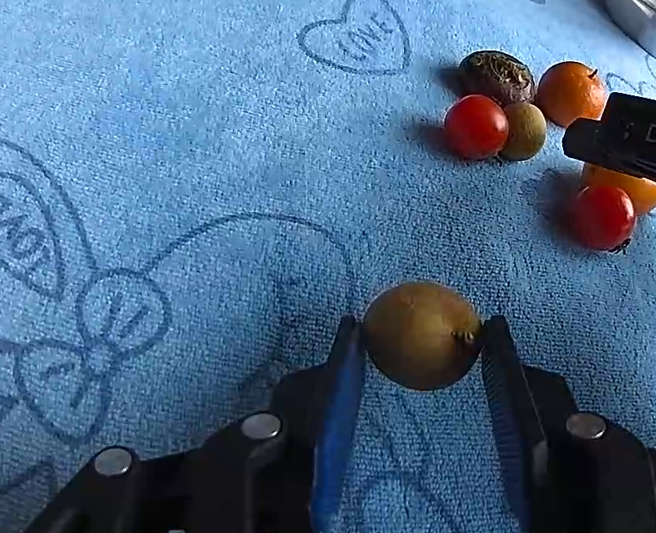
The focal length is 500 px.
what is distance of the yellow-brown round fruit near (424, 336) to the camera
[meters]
0.11 m
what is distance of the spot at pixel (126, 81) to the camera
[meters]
0.18 m
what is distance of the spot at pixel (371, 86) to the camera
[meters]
0.22 m
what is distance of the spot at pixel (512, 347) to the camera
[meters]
0.10 m
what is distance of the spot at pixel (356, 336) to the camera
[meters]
0.12 m
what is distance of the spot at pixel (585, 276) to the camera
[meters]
0.19 m
